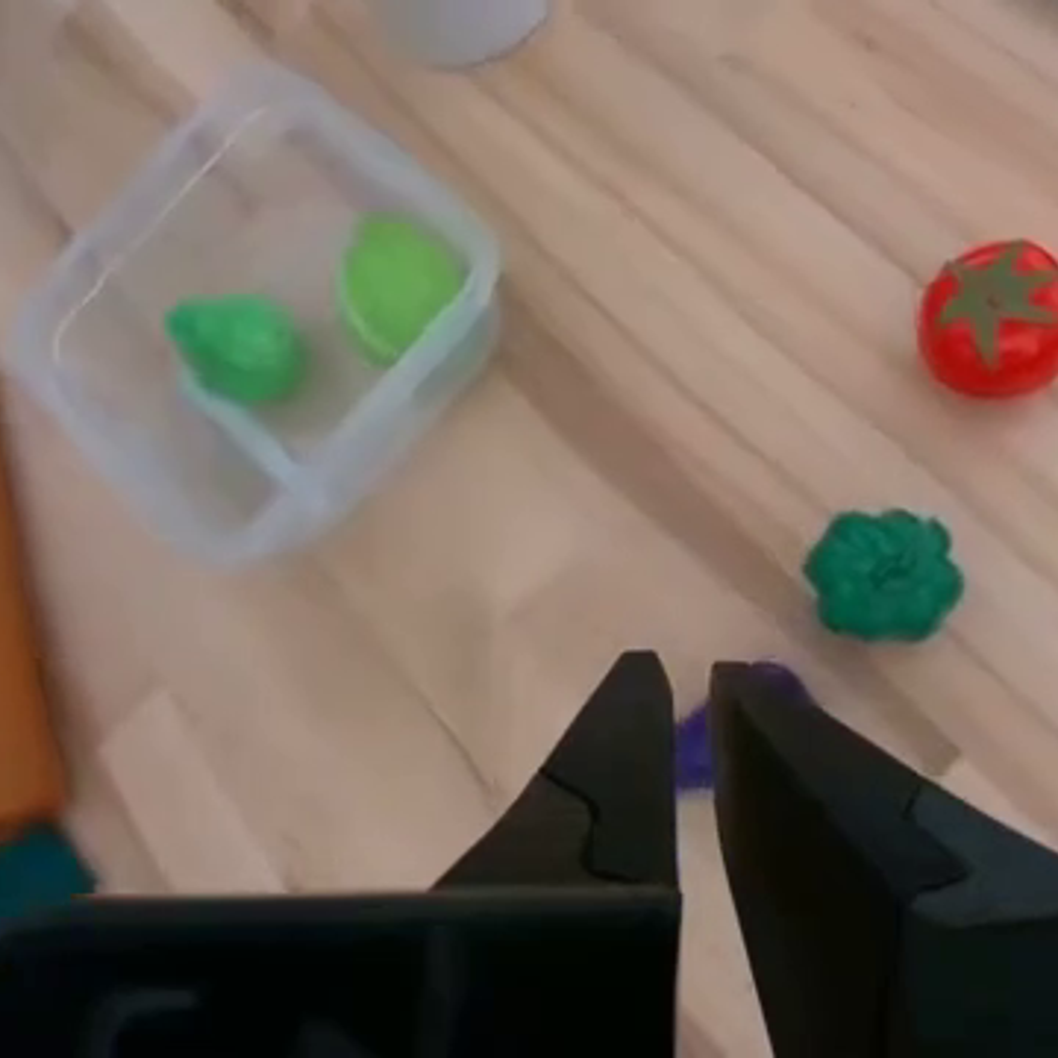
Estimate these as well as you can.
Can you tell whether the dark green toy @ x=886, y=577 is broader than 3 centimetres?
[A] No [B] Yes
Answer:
B
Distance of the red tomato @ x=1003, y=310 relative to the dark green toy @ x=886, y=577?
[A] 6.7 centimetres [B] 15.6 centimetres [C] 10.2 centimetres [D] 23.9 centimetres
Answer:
C
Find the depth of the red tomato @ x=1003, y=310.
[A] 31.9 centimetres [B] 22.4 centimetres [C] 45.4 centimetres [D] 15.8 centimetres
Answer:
A
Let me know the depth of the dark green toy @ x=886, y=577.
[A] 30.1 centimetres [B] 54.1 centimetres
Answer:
A
